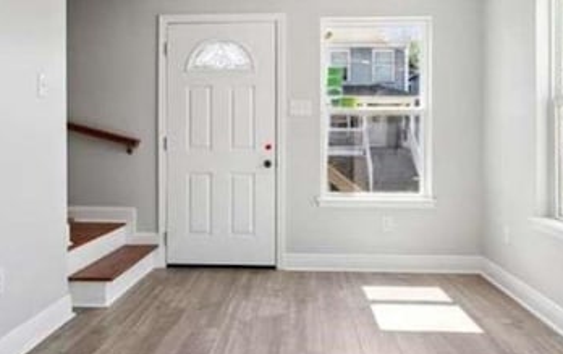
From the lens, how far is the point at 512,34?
3748 mm

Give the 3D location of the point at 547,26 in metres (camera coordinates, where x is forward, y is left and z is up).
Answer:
(3.31, -1.58, 0.90)

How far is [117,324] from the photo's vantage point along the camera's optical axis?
10.5 feet

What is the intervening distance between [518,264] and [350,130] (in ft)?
5.24

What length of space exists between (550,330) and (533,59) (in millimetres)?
1576

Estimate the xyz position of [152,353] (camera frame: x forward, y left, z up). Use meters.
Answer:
(2.77, 0.63, -0.86)

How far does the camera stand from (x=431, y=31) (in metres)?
4.41

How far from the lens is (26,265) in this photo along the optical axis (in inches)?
110

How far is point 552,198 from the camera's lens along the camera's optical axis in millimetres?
3392

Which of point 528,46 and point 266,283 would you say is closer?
point 528,46

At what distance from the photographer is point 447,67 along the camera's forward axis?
4406 mm

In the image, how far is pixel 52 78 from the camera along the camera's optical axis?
9.93 feet

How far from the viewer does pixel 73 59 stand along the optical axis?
452 cm

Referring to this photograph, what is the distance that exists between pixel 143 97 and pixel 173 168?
25.0 inches

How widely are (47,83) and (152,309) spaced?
1.49 meters

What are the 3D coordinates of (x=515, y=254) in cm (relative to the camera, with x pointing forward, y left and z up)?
(381, -156, -51)

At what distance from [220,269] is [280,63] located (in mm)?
1723

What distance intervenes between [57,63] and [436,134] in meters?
2.86

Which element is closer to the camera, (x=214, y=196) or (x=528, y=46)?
(x=528, y=46)

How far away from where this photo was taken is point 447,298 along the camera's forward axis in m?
3.77
